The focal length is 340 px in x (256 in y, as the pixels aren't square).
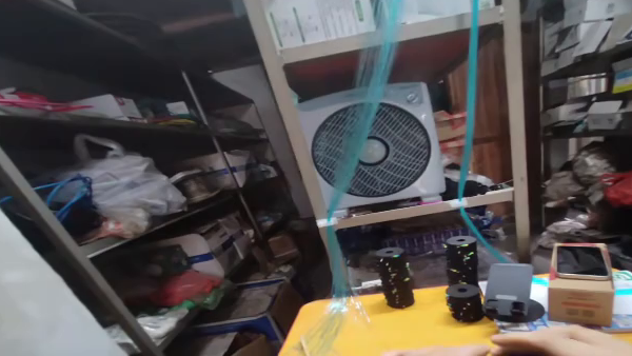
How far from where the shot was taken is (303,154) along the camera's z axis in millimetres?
735

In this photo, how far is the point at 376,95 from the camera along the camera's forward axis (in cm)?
57.7

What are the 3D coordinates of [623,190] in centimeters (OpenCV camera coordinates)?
(128.7, 4.8, 128.1)

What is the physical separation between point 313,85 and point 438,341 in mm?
750

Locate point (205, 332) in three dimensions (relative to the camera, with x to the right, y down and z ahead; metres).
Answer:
(-0.458, 0.826, 1.285)

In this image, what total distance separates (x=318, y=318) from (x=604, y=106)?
5.336 ft

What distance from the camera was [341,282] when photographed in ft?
2.247

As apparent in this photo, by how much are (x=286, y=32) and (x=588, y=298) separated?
30.26 inches

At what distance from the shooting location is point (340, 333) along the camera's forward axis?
0.534 metres

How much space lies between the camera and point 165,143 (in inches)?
92.54

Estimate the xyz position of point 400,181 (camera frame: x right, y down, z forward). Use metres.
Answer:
(0.200, 0.010, 0.790)

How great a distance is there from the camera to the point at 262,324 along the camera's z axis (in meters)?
1.220

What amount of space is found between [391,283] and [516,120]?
0.486m

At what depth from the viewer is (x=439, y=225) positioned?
97.3 cm

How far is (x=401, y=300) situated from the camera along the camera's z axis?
58.8 cm

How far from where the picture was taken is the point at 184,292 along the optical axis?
1154mm

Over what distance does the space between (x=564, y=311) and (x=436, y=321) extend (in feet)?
0.669
